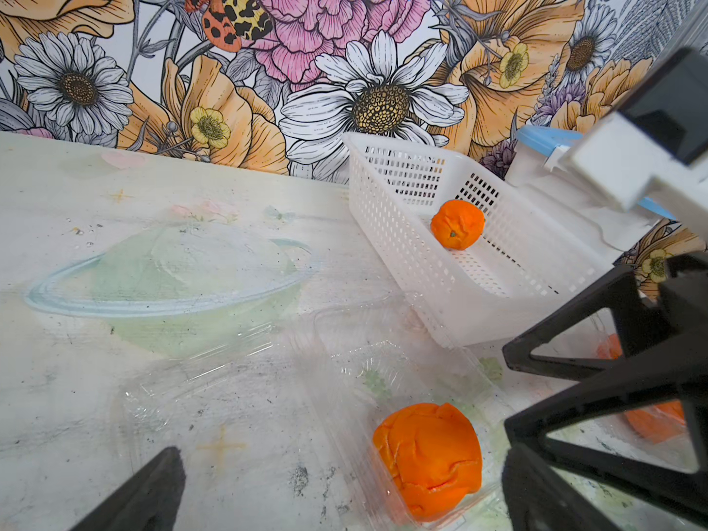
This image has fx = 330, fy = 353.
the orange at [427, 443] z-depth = 20.5 cm
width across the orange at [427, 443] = 5.8 cm
